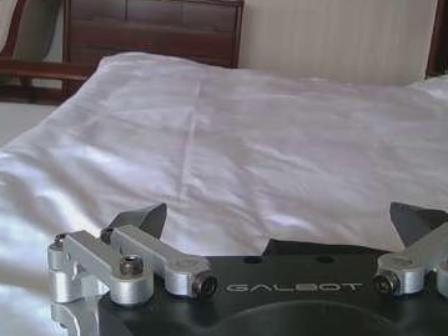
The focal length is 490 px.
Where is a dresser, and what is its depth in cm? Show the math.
Position in the image: (110, 19)
Endpoints: (66, 23), (240, 29)
Size in pixels = sqrt((240 - 66)^2 + (29 - 23)^2) = 174 px
Real size: about 113.1 cm
Distance = focal length * real size / size in pixels = 490 * 113.1 / 174 = 318.5 cm
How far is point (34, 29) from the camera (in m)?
3.093
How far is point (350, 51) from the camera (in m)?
3.900
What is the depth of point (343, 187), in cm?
73.8
